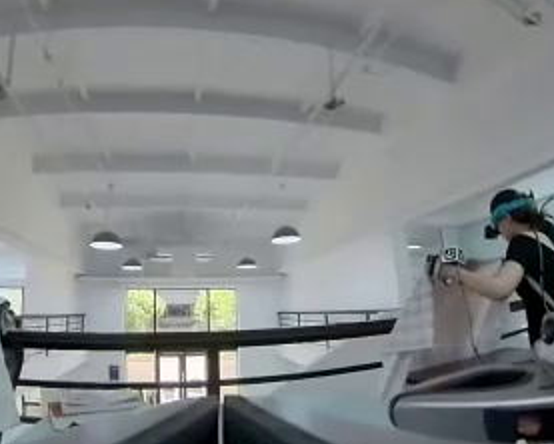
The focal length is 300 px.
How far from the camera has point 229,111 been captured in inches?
157.11

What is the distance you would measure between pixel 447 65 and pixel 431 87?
0.480m

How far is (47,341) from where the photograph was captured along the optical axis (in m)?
0.950

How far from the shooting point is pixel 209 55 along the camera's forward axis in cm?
315.7

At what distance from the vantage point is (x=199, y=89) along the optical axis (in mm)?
3636

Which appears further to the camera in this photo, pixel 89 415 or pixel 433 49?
pixel 433 49

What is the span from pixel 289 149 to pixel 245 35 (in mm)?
2648

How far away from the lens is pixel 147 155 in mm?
4818

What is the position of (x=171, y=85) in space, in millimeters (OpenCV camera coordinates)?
(-1282, -1770, 3528)

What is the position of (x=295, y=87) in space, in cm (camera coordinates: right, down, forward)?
(26.8, -177.6, 388.7)

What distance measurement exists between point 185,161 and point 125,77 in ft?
6.610

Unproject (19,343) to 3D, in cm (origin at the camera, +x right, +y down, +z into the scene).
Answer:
(-94.5, 43.7, 80.4)

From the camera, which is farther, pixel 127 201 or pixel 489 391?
pixel 127 201

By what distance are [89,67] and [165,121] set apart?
1.336 meters

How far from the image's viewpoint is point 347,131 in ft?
15.808

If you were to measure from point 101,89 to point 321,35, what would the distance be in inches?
105.78

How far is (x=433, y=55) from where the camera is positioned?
3304 millimetres

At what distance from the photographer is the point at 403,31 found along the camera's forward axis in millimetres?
2955

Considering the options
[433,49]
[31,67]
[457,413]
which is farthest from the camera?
[433,49]

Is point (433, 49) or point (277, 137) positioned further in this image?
point (277, 137)

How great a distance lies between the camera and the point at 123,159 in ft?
15.406

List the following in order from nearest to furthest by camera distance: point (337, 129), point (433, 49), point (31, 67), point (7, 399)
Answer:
point (7, 399) < point (31, 67) < point (433, 49) < point (337, 129)

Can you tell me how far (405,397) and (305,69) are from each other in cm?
395.1
